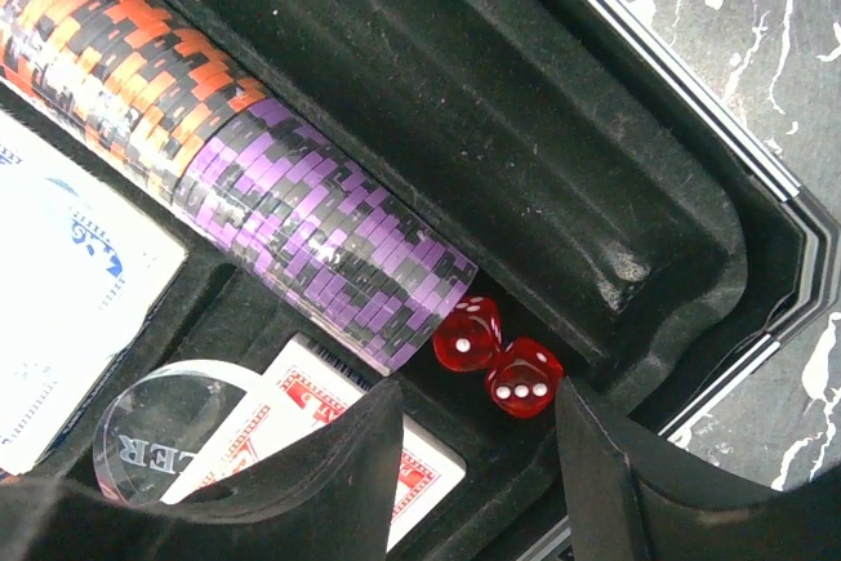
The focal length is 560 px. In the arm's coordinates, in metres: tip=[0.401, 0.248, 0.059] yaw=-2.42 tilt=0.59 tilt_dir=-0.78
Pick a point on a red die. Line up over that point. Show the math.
Red die: pixel (525, 374)
Where the gripper would land: (482, 366)
Gap right in the image ≈ 0.011 m
Gap up in the image ≈ -0.002 m
Image right, in the arm's axes = (cos(yaw), sin(yaw)) = (cos(-2.42), sin(-2.42)) = (-0.751, -0.661)
Image up, in the arm's axes = (-sin(yaw), cos(yaw)) = (0.661, -0.751)
Move = gap right × image right + gap up × image up = 0.011 × (-0.751, -0.661) + (-0.002) × (0.661, -0.751) = (-0.010, -0.006) m
New position = tip + move = (0.401, 0.248) + (-0.010, -0.006) = (0.391, 0.242) m
Distance to move = √((-0.010)² + (-0.006)²) = 0.012 m
Lined up before the move (within 0.02 m)? 0.012 < 0.02, so yes
